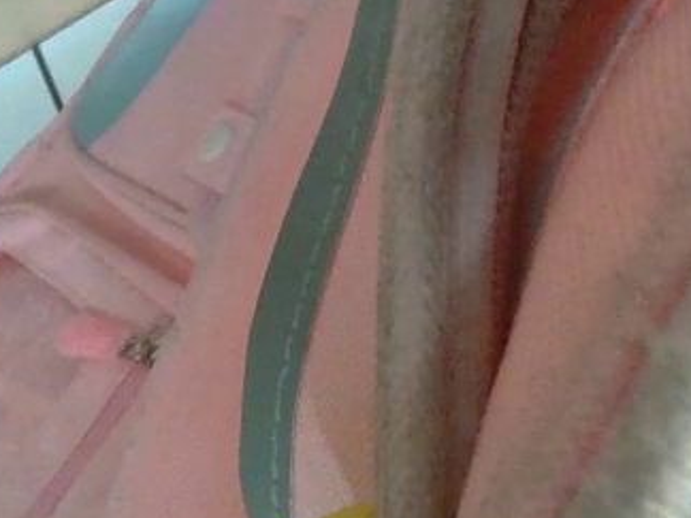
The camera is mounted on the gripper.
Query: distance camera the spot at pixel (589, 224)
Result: 0.060 meters
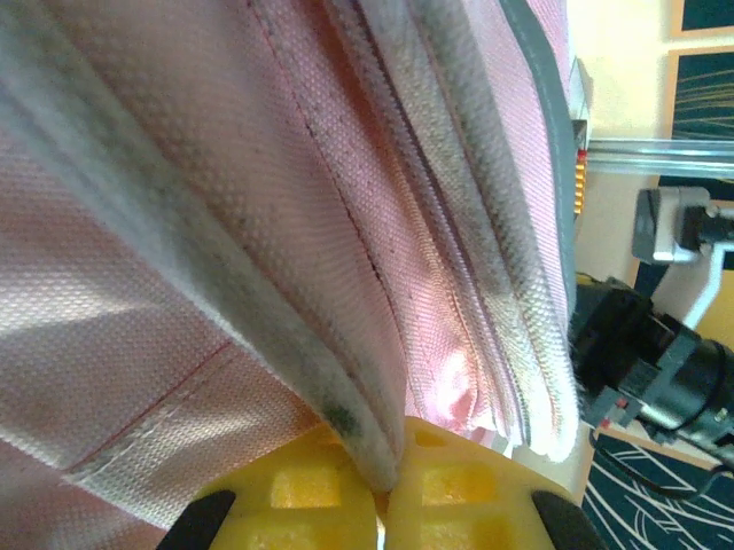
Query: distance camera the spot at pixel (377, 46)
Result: 0.073 meters
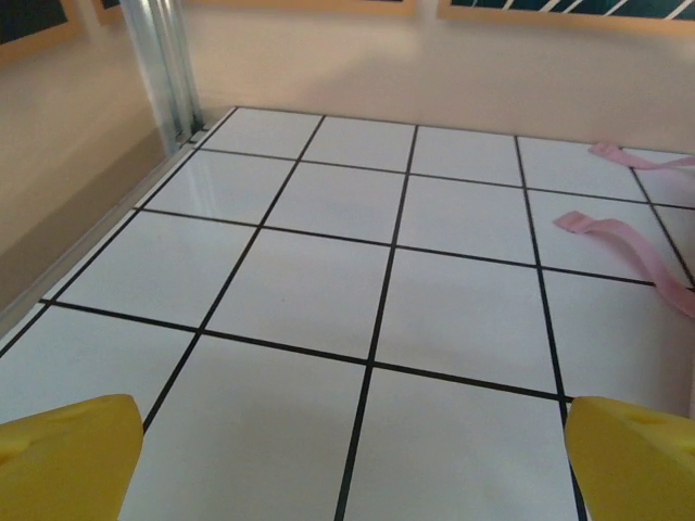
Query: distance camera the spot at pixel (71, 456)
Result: 0.070 meters
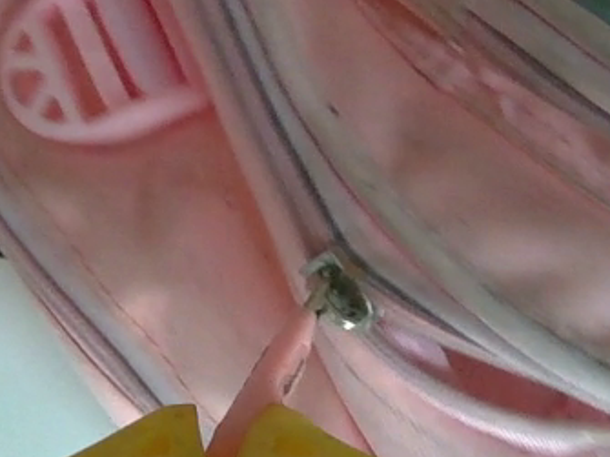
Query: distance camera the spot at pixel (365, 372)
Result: 0.143 meters
